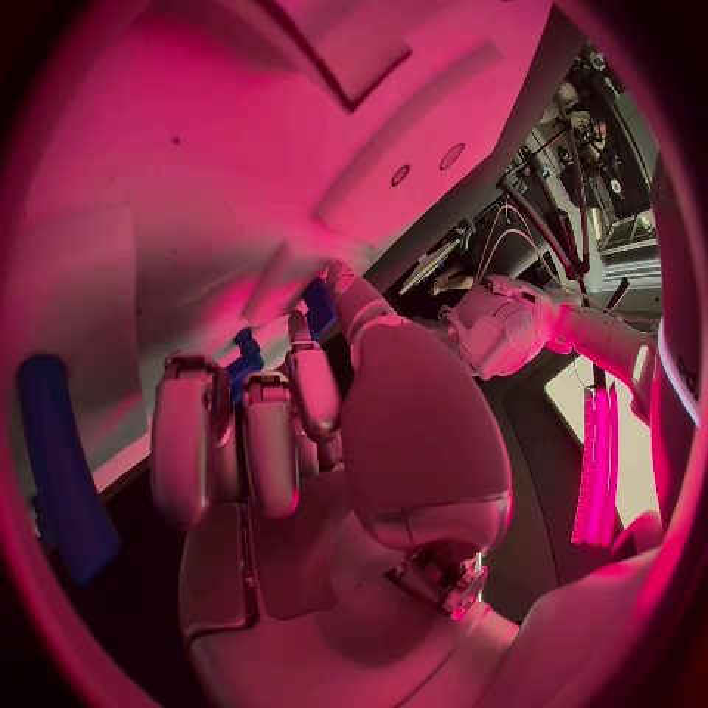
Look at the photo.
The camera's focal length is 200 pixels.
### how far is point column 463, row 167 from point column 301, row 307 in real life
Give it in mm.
177 millimeters.

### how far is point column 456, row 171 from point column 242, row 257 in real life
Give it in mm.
175 millimeters.

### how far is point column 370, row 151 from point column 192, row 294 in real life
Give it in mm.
91 millimeters.

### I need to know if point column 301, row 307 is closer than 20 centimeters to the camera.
Yes.

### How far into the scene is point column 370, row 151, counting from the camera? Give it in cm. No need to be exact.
7 centimeters.

